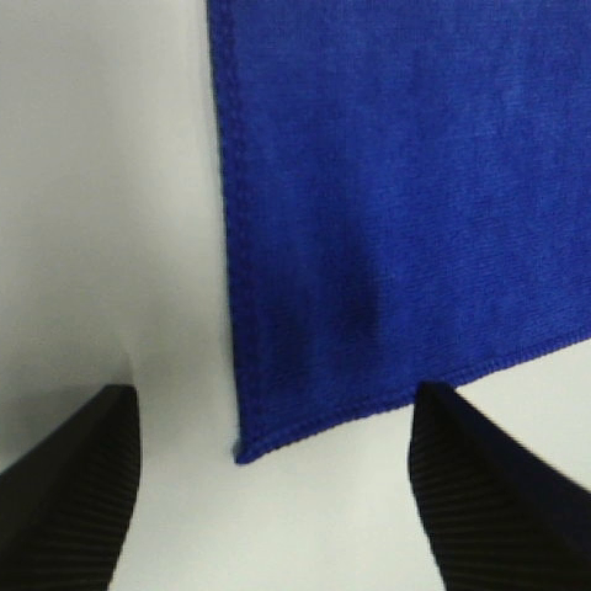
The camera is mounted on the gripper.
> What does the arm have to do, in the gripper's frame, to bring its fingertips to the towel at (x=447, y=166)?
4.3 centimeters to the right, then 4.3 centimeters up, then 4.7 centimeters forward
